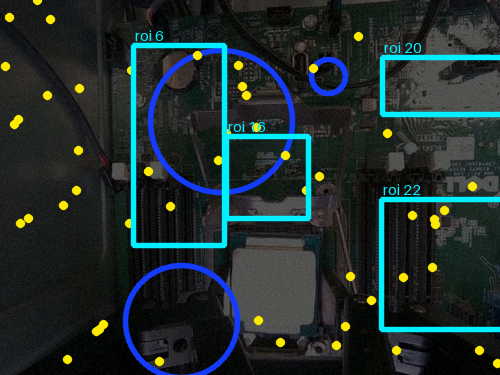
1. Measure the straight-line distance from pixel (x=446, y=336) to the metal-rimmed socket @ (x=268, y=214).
about 9.4 cm
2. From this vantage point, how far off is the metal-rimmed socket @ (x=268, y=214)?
about 16.1 cm
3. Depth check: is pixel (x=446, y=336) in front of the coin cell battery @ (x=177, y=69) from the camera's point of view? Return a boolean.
true
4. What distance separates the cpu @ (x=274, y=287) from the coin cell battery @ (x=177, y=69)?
about 12.4 cm
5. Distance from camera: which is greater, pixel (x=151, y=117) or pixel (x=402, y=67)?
pixel (x=151, y=117)
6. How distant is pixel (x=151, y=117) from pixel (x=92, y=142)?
about 3.3 cm
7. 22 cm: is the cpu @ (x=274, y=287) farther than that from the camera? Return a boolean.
false
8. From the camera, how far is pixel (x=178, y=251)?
about 17.1 cm
